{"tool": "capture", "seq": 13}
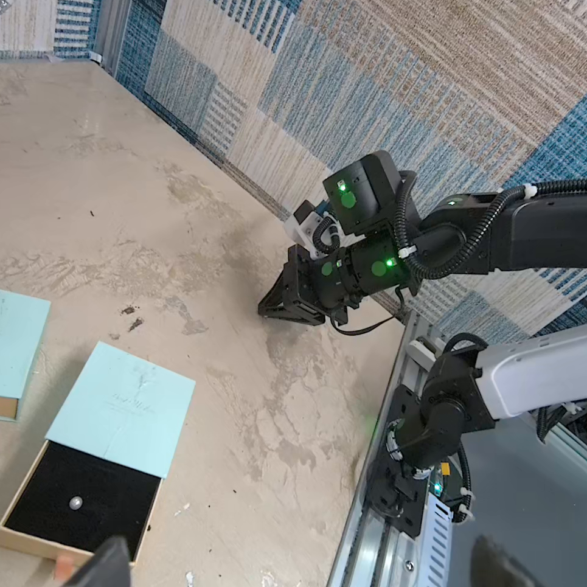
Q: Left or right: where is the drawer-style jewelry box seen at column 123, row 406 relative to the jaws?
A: Left
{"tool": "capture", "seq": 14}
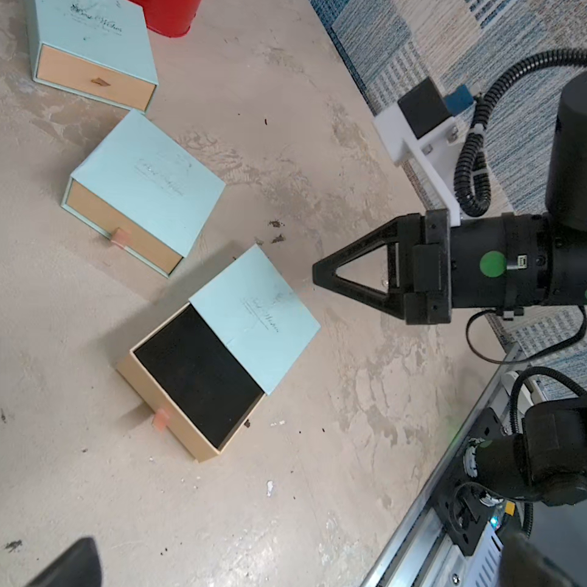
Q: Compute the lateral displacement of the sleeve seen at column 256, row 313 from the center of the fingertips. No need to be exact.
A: Left 4 centimeters
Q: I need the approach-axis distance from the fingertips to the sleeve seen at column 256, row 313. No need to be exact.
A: Around 23 centimeters
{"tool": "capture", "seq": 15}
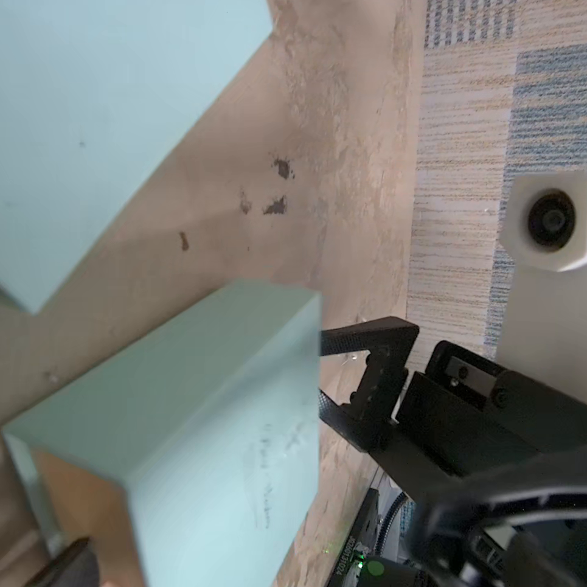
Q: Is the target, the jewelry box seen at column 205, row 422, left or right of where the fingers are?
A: Left
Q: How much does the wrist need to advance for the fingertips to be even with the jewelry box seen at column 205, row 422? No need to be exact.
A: Around 1 centimeter
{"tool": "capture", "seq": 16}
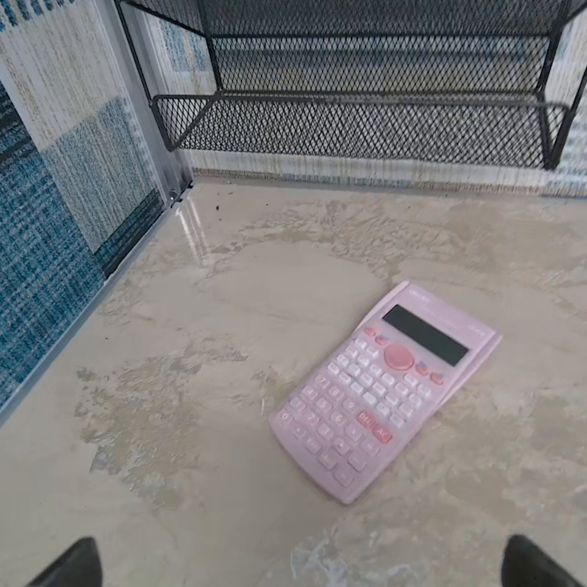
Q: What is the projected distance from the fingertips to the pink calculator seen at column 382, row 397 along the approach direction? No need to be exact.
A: Around 15 centimeters
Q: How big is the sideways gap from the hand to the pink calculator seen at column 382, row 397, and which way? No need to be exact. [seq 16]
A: Right 5 centimeters
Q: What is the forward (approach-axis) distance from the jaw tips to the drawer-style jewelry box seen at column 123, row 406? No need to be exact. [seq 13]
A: Around 20 centimeters
